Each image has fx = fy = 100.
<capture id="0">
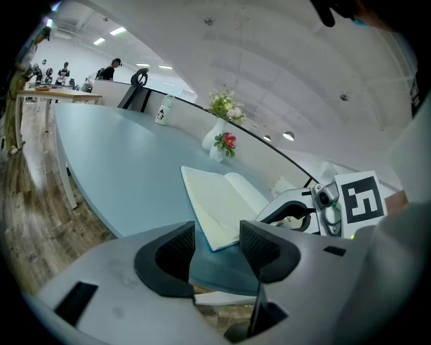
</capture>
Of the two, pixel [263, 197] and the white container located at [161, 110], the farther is the white container located at [161, 110].
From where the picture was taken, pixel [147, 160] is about 20.2 cm away.
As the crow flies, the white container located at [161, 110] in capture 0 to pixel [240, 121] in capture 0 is 51.7 cm.
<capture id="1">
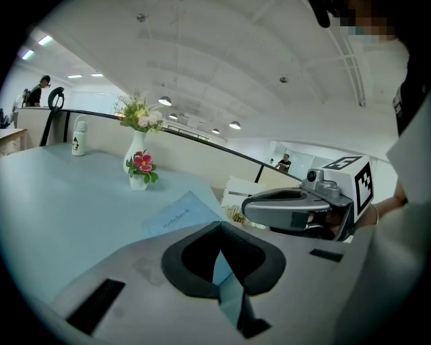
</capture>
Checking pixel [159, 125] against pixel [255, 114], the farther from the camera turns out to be pixel [255, 114].
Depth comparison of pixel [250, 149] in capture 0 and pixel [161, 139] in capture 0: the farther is pixel [250, 149] in capture 0.
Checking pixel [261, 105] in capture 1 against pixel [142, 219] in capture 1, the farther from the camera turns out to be pixel [261, 105] in capture 1.
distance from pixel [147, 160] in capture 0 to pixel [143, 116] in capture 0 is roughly 69.3 cm
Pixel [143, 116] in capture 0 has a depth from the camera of 61.0 cm.
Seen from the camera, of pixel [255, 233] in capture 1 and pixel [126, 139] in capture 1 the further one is pixel [126, 139] in capture 1.
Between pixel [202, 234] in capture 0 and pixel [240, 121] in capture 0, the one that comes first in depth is pixel [202, 234] in capture 0.
